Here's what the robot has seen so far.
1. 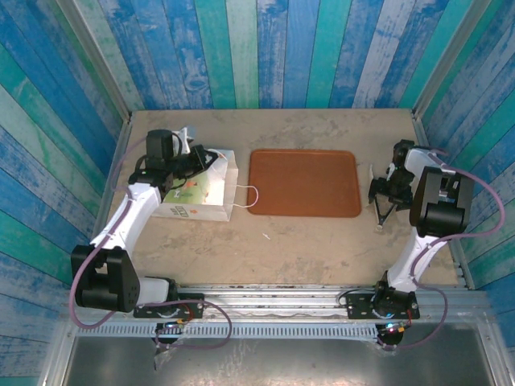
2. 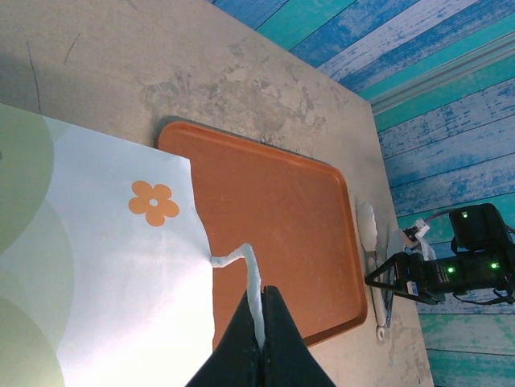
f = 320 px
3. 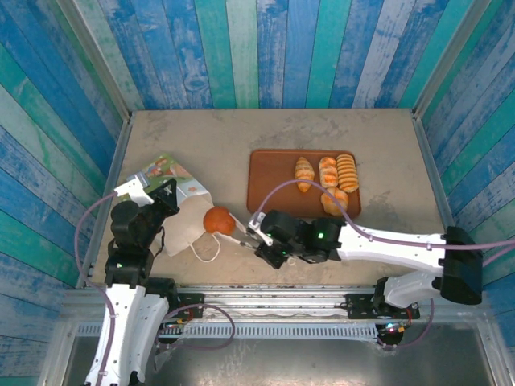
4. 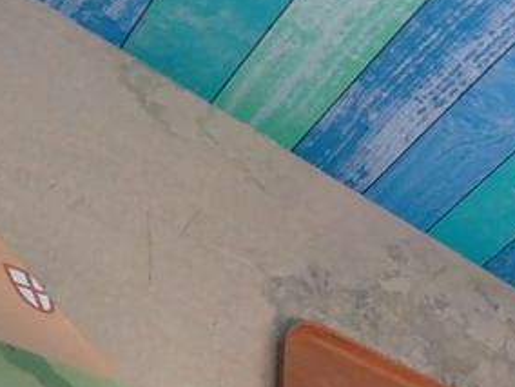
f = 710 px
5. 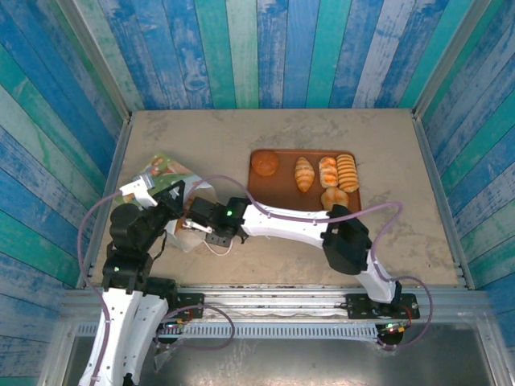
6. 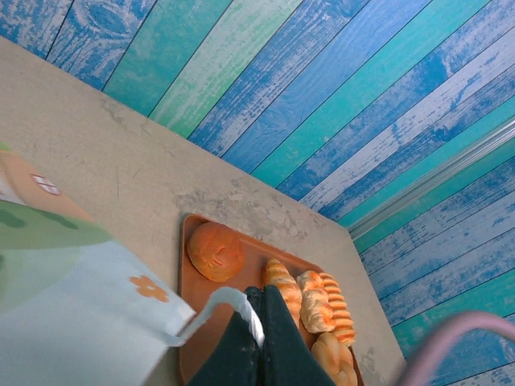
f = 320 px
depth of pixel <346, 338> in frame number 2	48.7 cm.
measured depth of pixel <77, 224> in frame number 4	46.3 cm.
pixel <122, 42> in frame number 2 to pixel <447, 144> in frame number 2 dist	73.2 cm.
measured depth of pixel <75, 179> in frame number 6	41.1 cm.
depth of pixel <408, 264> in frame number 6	89.4 cm.
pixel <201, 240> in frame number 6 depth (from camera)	45.5 cm.
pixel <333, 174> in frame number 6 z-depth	86.6 cm.
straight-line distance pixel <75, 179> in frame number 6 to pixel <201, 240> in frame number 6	18.7 cm.
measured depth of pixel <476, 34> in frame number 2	65.0 cm.
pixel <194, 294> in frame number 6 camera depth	43.0 cm.
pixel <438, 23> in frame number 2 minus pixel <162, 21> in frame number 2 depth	22.8 cm.
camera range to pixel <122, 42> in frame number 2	33.0 cm.
